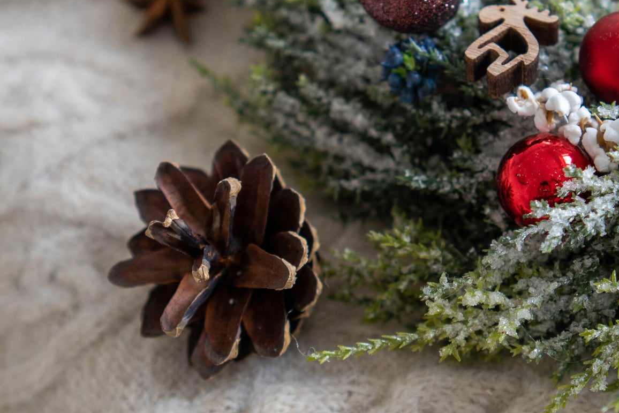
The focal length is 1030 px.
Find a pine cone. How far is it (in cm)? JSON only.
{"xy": [222, 260], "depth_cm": 26.6}
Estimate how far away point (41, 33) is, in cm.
35.4
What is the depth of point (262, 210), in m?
0.266
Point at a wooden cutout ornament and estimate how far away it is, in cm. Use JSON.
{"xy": [509, 40], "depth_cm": 25.9}
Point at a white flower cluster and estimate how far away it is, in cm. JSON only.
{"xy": [573, 120], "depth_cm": 24.7}
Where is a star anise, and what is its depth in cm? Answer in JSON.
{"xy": [163, 3], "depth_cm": 35.5}
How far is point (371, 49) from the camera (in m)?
0.289
